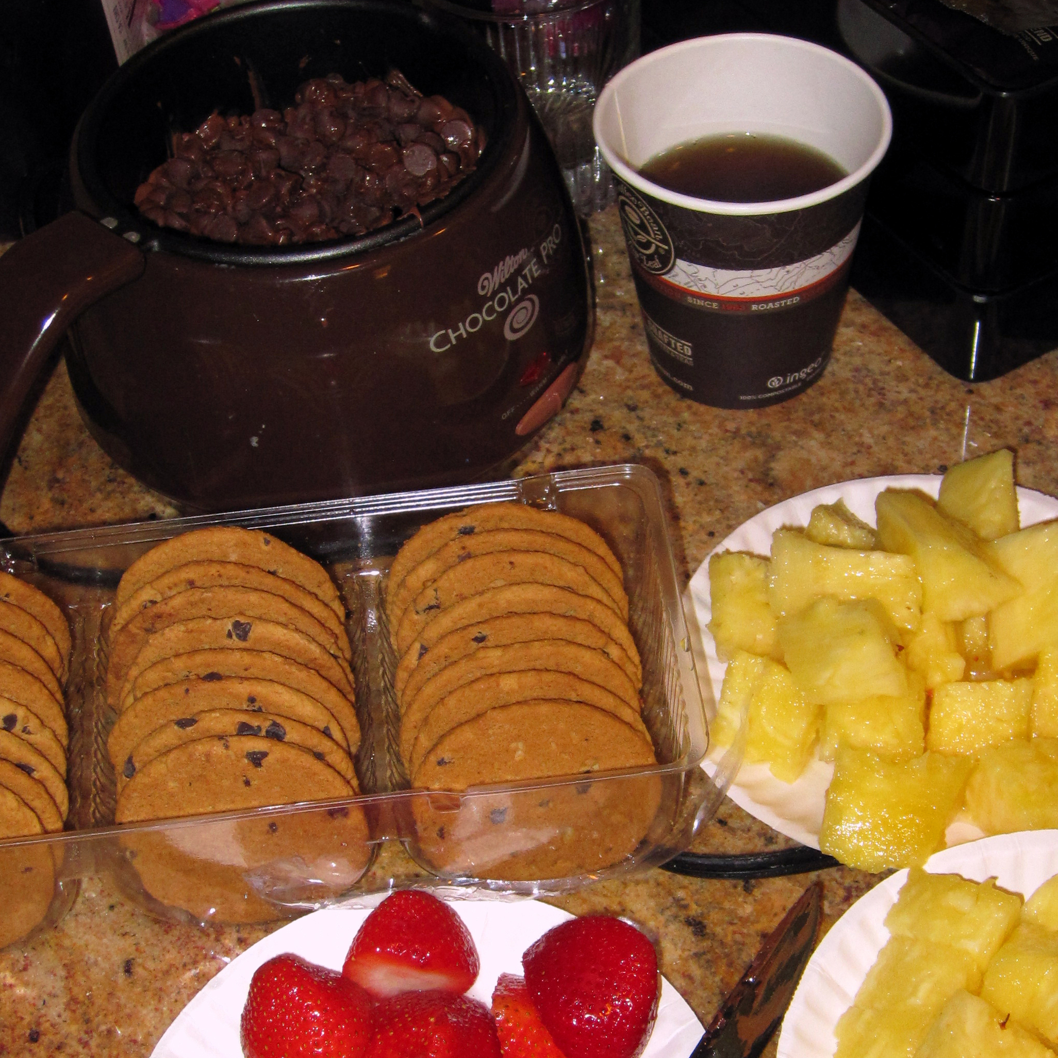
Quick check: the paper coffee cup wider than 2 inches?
yes
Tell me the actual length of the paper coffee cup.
4.6 inches
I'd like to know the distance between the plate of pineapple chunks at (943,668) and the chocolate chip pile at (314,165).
9.3 inches
